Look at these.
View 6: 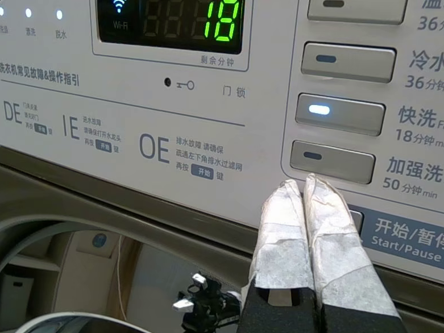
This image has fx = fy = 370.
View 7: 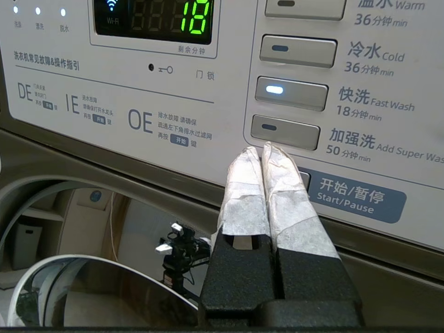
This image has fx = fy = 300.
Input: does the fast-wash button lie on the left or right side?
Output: right
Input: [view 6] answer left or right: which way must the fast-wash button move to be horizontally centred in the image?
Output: left
